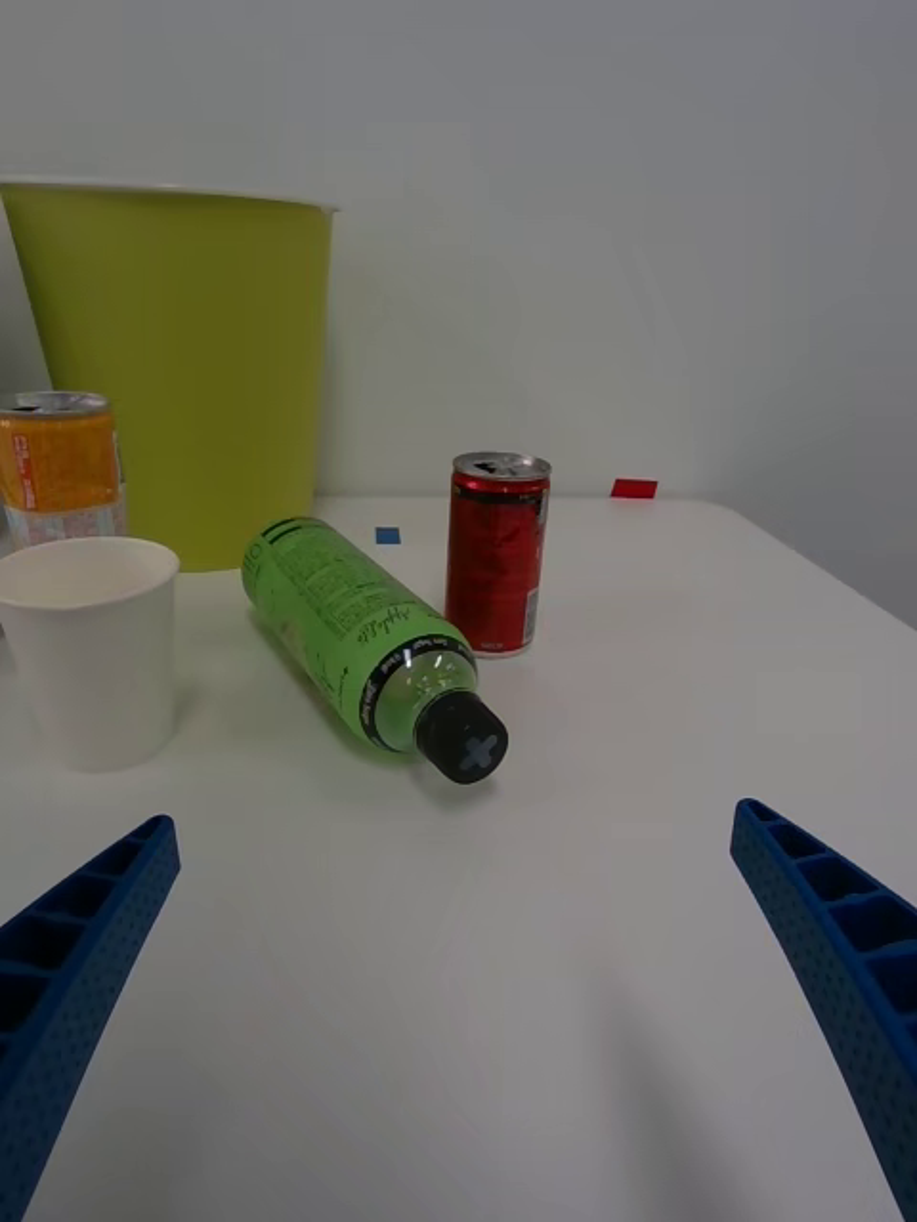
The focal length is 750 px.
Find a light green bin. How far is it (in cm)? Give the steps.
Position in the image: (176, 365)
Edges: (49, 372), (320, 390)
Span in pixels = √((320 − 49)² + (390 − 372)²) = 272 px
Actual span ≈ 16.8 cm
Distance from the camera = focal length × actual span ÷ span in pixels = 750 × 16.8 ÷ 272 = 46.3 cm
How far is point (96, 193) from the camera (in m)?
0.383
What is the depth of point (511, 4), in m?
0.527
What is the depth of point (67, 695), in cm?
28.8
